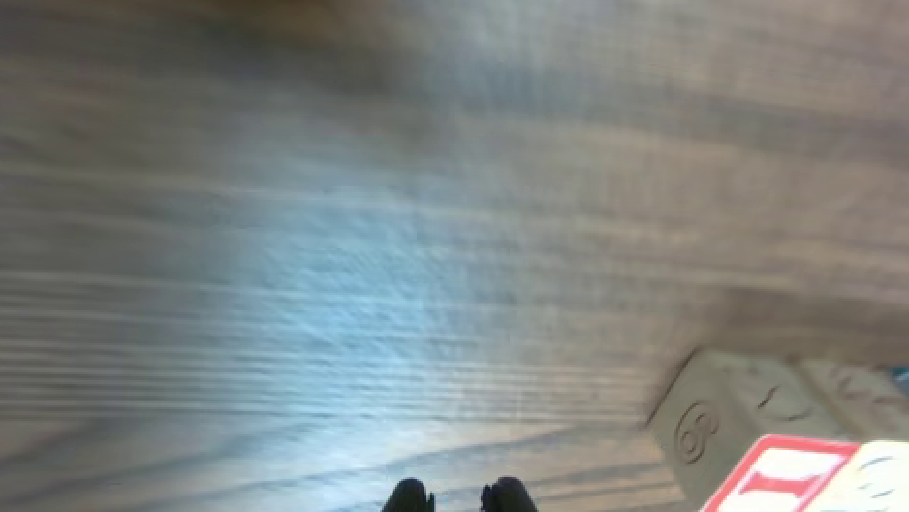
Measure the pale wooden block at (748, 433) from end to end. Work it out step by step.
Physical size ≈ 4.1 cm
Opposite edges: (687, 495), (801, 381)
Size in the image = sqrt((801 - 687)^2 + (495 - 381)^2) = 161 px
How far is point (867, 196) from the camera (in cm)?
14.0
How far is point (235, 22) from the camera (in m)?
0.101
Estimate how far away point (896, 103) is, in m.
0.128
